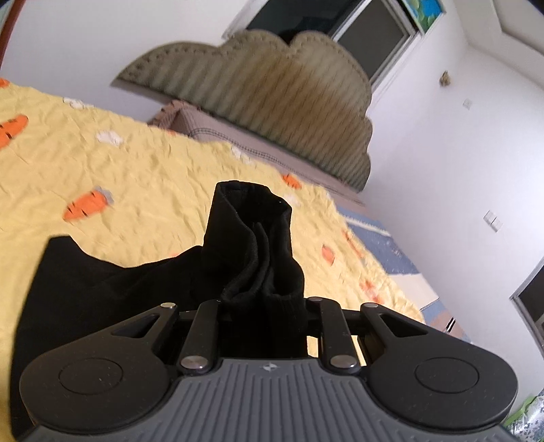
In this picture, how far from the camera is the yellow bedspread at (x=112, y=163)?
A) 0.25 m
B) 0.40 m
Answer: B
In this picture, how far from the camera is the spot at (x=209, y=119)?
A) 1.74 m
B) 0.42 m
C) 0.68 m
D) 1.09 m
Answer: D
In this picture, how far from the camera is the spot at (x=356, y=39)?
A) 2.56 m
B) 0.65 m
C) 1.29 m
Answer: C
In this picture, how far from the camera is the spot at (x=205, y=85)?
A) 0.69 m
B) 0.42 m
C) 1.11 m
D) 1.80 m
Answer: C
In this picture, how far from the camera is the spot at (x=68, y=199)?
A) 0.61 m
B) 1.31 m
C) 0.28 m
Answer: C
